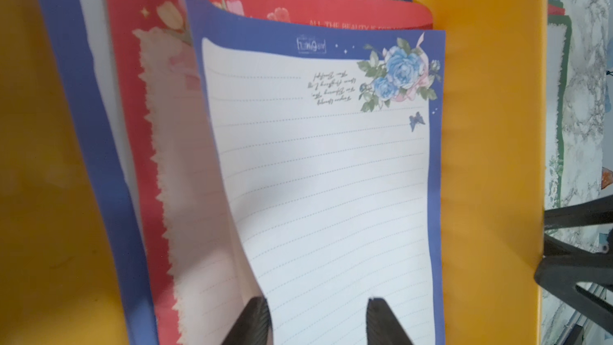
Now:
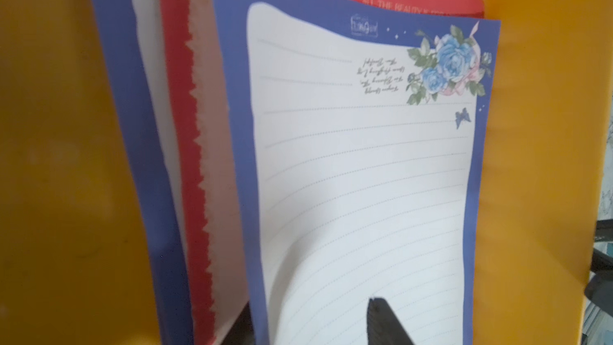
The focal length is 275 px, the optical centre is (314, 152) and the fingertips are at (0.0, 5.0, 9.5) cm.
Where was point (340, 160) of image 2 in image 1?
[298, 166]
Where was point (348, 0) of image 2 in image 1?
[294, 25]
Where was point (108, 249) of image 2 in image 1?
[76, 259]
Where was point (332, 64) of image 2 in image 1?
[281, 82]
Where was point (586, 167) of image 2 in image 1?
[527, 161]
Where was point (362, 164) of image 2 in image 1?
[316, 170]
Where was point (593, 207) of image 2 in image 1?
[540, 197]
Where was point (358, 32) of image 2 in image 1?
[306, 51]
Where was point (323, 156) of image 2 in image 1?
[280, 162]
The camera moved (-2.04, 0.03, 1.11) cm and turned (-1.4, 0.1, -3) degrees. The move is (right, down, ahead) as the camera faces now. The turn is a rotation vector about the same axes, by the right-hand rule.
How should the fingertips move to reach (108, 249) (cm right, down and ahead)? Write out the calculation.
Match in image 1: (76, 259)
Lens distortion: small
With the camera's turn undone = (76, 259) rotated by (1.4, -0.1, 3) degrees = (72, 239)
Shift in x = 72 - 108 = -36 px
Pixels from centre = 72 - 314 = -242 px
Depth = (focal length × move right - pixels from centre × move ahead) / shift = (275 × (-2.04) - (-242) × 1.11) / (-36) = (-561 - (-268.62)) / (-36) = -292.38 / (-36) = 8.1 cm
Right of the camera ≈ -6.1 cm
Down from the camera ≈ 2.7 cm
Offset = (right, down, depth) - fingertips = (-6.1, 2.7, 8.1) - (0.0, 5.0, 9.5) = (-6.1, -2.3, -1.4) cm
Is that point where the fingertips would close? no
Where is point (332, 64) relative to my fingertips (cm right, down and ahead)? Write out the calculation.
Match in image 1: (281, 82)
Lens distortion: small
With the camera's turn undone = (281, 82) rotated by (1.4, -0.1, 3) degrees = (284, 73)
Shift in x = 284 - 332 = -48 px
Pixels from centre = 284 - 314 = -30 px
Depth = (focal length × move right - pixels from centre × move ahead) / shift = (275 × (-2.04) - (-30) × 1.11) / (-48) = (-561 - (-33.3)) / (-48) = -527.7 / (-48) = 11.0 cm
Right of the camera ≈ 0.7 cm
Down from the camera ≈ -3.3 cm
Offset = (right, down, depth) - fingertips = (0.7, -3.3, 11.0) - (0.0, 5.0, 9.5) = (0.7, -8.3, 1.5) cm
Is that point where the fingertips would close? no
